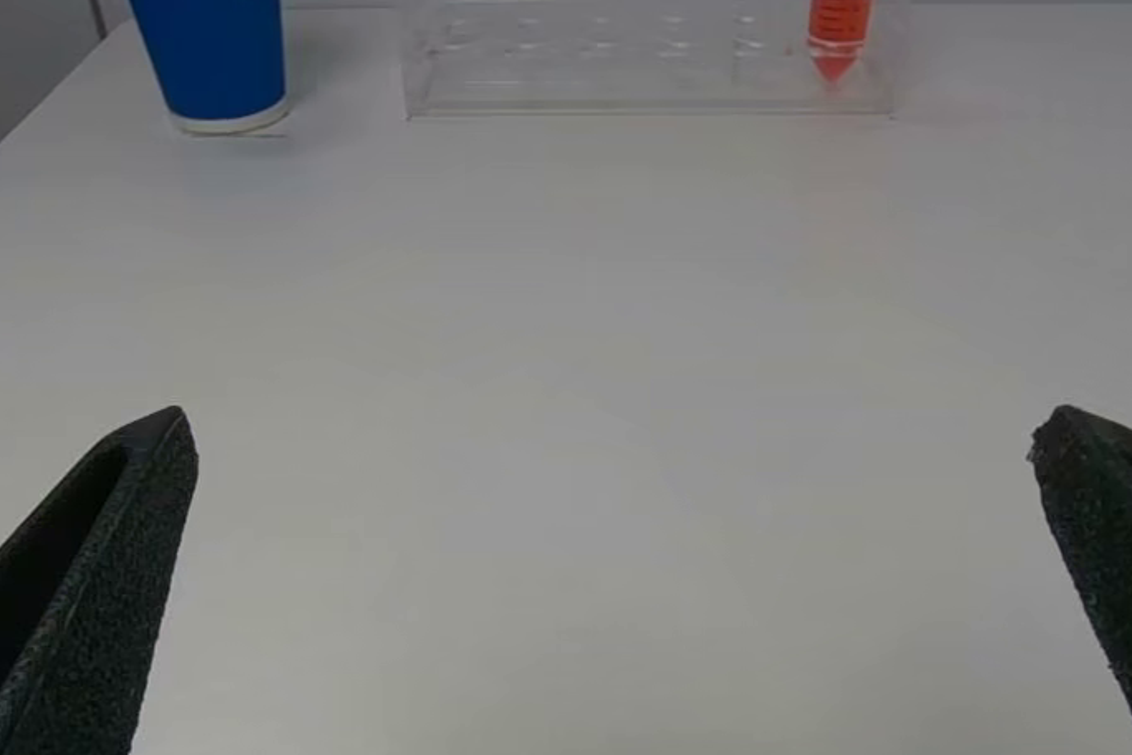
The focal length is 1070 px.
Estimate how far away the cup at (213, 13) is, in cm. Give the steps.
Actual span ≈ 6.5 cm
Edge pixels: (136, 18), (280, 10)
Span in pixels = √((280 − 136)² + (18 − 10)²) = 144 px
Distance = focal length × actual span ÷ span in pixels = 1070 × 6.5 ÷ 144 = 48.3 cm
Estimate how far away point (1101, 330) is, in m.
0.370
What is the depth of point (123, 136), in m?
0.520
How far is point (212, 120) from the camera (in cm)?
52.0
